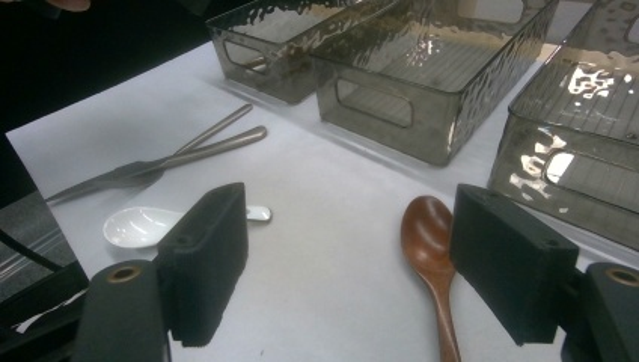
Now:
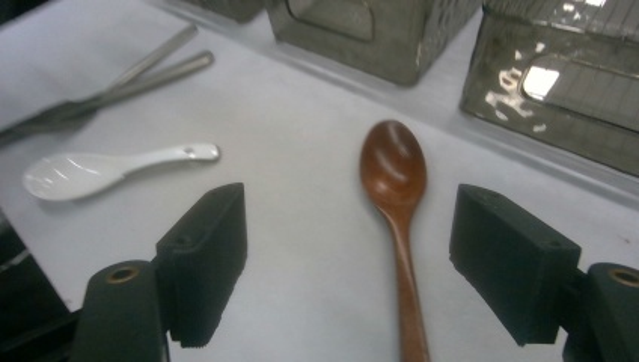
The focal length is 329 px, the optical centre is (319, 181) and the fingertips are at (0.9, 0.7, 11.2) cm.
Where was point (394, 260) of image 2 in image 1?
[435, 324]
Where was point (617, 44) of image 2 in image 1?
[625, 146]
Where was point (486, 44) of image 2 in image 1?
[510, 137]
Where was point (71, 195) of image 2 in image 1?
[140, 244]
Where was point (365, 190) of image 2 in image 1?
[406, 258]
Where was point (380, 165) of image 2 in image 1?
[419, 234]
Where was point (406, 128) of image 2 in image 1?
[442, 204]
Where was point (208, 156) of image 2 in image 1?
[259, 217]
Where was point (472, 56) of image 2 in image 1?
[499, 146]
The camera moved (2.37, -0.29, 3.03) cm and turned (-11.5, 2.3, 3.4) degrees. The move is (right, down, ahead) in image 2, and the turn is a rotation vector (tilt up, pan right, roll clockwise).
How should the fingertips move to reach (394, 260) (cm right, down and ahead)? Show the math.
In image 1: (435, 324)
Lens distortion: small
Without the rotation = (435, 324) rotated by (11.5, -2.3, -3.4) degrees = (420, 244)
Disparity in x = 420 - 394 = 26 px
Pixels from centre = 420 - 319 = 101 px
Depth = (focal length · move right - pixels from centre · move ahead) / disparity = (329 · 2.37 - 101 · 3.03) / 26 = (779.73 - 306.03) / 26 = 473.7 / 26 = 18.2 cm
Right of the camera = (x - centre x) · depth / focal length = (394 - 319) · 18.2 / 329 = 4.1 cm
Down from the camera = (y - centre y) · depth / focal length = (260 - 181) · 18.2 / 329 = 4.4 cm
From the fingertips = (right, down, depth) - fingertips = (4.1, 4.4, 18.2) - (0.9, 0.7, 11.2) = (3.2, 3.7, 7.0) cm
Between the fingers? no
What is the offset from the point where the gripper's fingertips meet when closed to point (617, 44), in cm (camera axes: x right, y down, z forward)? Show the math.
In image 1: (625, 146)
Lens distortion: small
Without the rotation = (625, 146) rotated by (11.5, -2.3, -3.4) degrees = (610, 61)
Disparity in y = 61 - 44 = 17 px
Pixels from centre = 61 - 181 = -120 px
Depth = (focal length · move down - pixels from centre · move ahead) / disparity = (329 · (-0.29) - (-120) · 3.03) / 17 = (-95.41 - (-363.6)) / 17 = 268.19 / 17 = 15.8 cm
Right of the camera = (x - centre x) · depth / focal length = (617 - 319) · 15.8 / 329 = 14.3 cm
Down from the camera = (y - centre y) · depth / focal length = (44 - 181) · 15.8 / 329 = -6.6 cm
From the fingertips = (right, down, depth) - fingertips = (14.3, -6.6, 15.8) - (0.9, 0.7, 11.2) = (13.4, -7.3, 4.6) cm
Between the fingers? no
